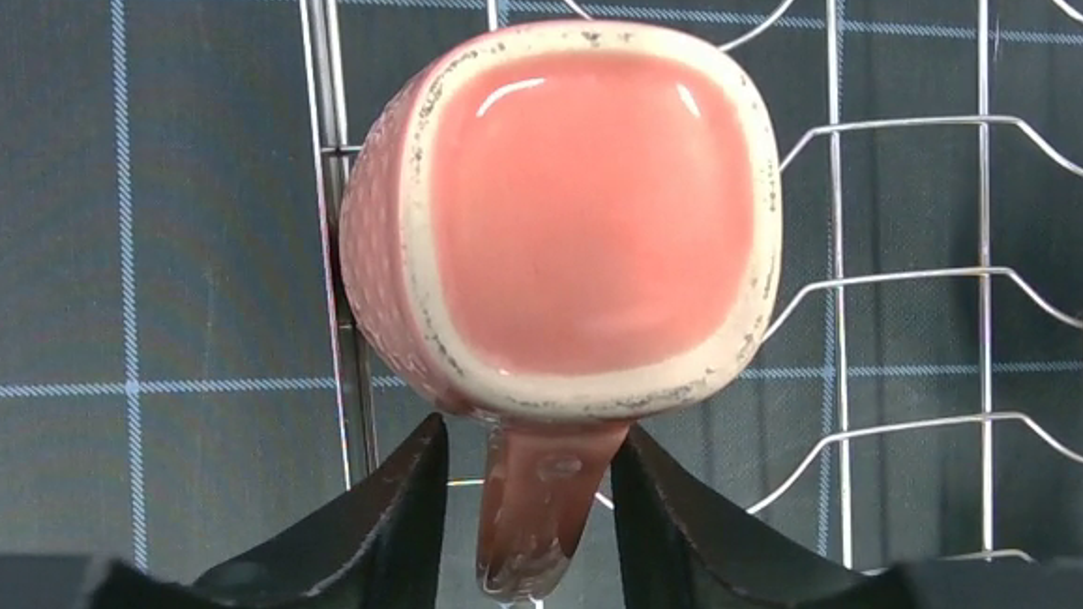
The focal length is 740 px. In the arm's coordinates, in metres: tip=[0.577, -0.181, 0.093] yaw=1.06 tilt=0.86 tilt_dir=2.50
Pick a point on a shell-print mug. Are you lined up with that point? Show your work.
Shell-print mug: pixel (563, 207)
Spot straight below the gripper: (528, 437)
Offset right in the picture ~ -0.006 m (as if seen from straight overhead; perspective puts the point's pixel right of the landing spot)
Offset up in the picture ~ 0.035 m
Picture right, in the arm's axes = (cos(yaw), sin(yaw)) = (cos(1.06), sin(1.06)) = (0.489, 0.872)
Picture up, in the arm's axes = (-sin(yaw), cos(yaw)) = (-0.872, 0.489)
Move = offset right * picture right + offset up * picture up = -0.006 * (0.489, 0.872) + 0.035 * (-0.872, 0.489) = (-0.033, 0.012) m
Target = tip + move = (0.577, -0.181) + (-0.033, 0.012) = (0.544, -0.169) m
Length of the move = sqrt((-0.033)**2 + 0.012**2) = 0.035 m
Lined up (within 0.02 m)? 0.035 >= 0.02, so no
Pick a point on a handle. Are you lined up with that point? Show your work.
Handle: pixel (546, 473)
Spot straight below the gripper: (528, 437)
Offset right in the picture ~ -0.005 m (as if seen from straight overhead; perspective puts the point's pixel right of the landing spot)
Offset up in the picture ~ 0.002 m
Picture right, in the arm's axes = (cos(yaw), sin(yaw)) = (cos(1.06), sin(1.06)) = (0.489, 0.872)
Picture up, in the arm's axes = (-sin(yaw), cos(yaw)) = (-0.872, 0.489)
Move = offset right * picture right + offset up * picture up = -0.005 * (0.489, 0.872) + 0.002 * (-0.872, 0.489) = (-0.004, -0.003) m
Target = tip + move = (0.577, -0.181) + (-0.004, -0.003) = (0.573, -0.184) m
Length of the move = sqrt((-0.004)**2 + (-0.003)**2) = 0.005 m
Lined up (within 0.02 m)? 0.005 < 0.02, so yes
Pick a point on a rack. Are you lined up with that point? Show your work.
Rack: pixel (338, 141)
Spot straight below the gripper: (528, 437)
Offset right in the picture ~ -0.045 m
Offset up in the picture ~ 0.074 m
Picture right, in the arm's axes = (cos(yaw), sin(yaw)) = (cos(1.06), sin(1.06)) = (0.489, 0.872)
Picture up, in the arm's axes = (-sin(yaw), cos(yaw)) = (-0.872, 0.489)
Move = offset right * picture right + offset up * picture up = -0.045 * (0.489, 0.872) + 0.074 * (-0.872, 0.489) = (-0.087, -0.003) m
Target = tip + move = (0.577, -0.181) + (-0.087, -0.003) = (0.490, -0.184) m
Length of the move = sqrt((-0.087)**2 + (-0.003)**2) = 0.087 m
Lined up (within 0.02 m)? 0.087 >= 0.02, so no
